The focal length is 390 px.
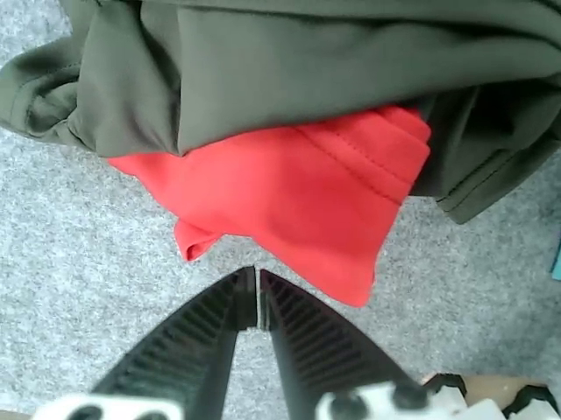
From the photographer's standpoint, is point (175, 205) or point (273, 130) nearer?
point (273, 130)

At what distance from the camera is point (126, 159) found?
178 mm

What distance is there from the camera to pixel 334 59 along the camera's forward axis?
11.6cm

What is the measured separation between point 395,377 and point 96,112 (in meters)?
0.146

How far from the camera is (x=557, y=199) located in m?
0.203

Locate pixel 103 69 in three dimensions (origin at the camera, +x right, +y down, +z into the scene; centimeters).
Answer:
(-6.6, -5.3, 14.9)

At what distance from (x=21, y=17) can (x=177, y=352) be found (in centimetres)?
18.8

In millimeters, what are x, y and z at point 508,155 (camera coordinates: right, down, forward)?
(109, -27, 188)

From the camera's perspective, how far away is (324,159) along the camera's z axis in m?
0.124

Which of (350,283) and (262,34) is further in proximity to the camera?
(350,283)

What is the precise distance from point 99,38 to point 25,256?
14.8cm

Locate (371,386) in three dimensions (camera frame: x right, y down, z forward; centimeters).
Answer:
(1.8, 3.5, 7.9)

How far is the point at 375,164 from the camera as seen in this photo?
0.117 m

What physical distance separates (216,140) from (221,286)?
5.3 centimetres

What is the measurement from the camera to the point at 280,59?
4.72 inches

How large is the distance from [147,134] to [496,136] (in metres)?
0.134

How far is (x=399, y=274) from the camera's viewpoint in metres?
0.221

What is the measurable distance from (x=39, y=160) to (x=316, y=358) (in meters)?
0.193

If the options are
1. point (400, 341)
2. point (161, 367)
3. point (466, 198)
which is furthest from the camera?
point (400, 341)

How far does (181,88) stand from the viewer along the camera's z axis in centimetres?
15.4

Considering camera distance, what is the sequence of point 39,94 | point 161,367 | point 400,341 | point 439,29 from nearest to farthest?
1. point 161,367
2. point 439,29
3. point 39,94
4. point 400,341

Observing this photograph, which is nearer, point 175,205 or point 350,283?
point 350,283

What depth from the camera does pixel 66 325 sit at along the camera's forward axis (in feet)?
0.805
